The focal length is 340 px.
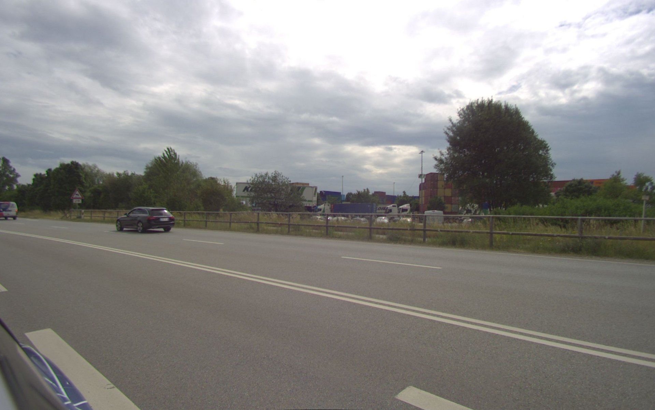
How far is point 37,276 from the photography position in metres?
7.42

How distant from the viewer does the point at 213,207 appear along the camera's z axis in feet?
116

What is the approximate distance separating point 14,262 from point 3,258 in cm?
125

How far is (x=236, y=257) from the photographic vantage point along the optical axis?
1035 centimetres

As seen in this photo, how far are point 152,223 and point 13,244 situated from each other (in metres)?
5.97

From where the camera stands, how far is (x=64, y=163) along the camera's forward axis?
54.0m

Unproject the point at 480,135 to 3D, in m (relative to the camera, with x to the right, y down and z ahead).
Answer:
(14.89, -6.28, 32.15)

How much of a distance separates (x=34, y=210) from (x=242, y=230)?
209ft

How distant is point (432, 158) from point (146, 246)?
2994 cm

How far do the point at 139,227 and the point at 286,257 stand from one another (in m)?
13.6

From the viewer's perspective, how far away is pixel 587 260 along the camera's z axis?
900 centimetres

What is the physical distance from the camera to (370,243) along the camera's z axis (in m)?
13.9

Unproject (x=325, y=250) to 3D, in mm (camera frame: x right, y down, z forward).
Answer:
(120, 1553, 11682)

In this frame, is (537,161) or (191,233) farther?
(537,161)

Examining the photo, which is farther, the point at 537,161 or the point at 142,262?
the point at 537,161

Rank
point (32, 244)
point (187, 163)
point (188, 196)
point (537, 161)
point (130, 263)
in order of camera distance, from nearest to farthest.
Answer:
point (130, 263) → point (32, 244) → point (537, 161) → point (188, 196) → point (187, 163)

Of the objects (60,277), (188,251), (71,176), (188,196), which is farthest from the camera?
(71,176)

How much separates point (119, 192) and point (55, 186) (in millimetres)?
11146

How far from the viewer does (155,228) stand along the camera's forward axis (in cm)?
1874

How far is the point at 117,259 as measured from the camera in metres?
9.81

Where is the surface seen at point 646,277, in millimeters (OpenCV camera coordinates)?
(6498, 1443, 6830)

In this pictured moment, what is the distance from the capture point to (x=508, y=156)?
101 feet
